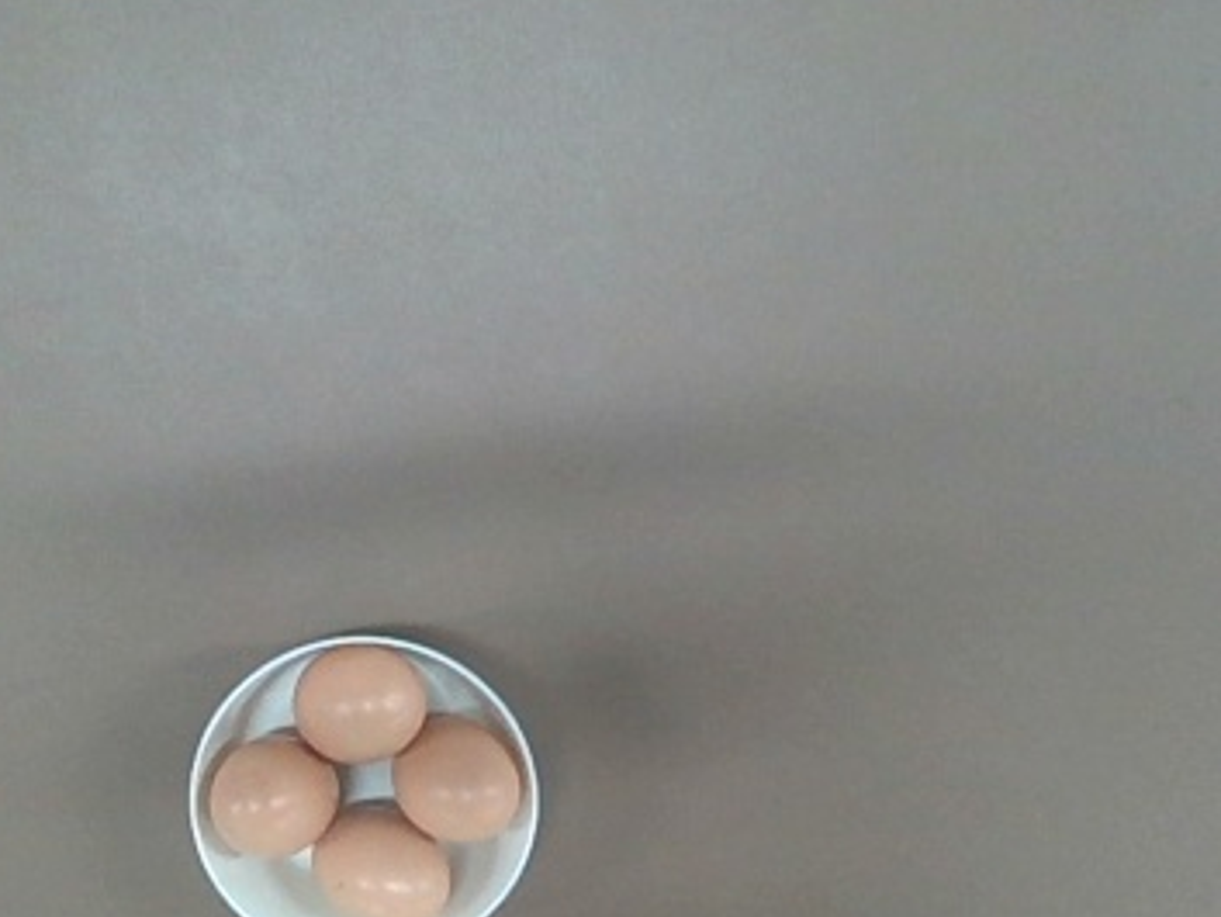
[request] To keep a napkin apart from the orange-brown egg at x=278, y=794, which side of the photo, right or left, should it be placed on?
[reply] Right.
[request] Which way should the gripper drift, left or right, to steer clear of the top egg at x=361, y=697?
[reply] Right.
